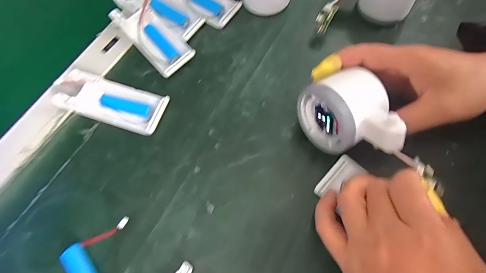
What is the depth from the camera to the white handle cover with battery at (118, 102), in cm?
30.6
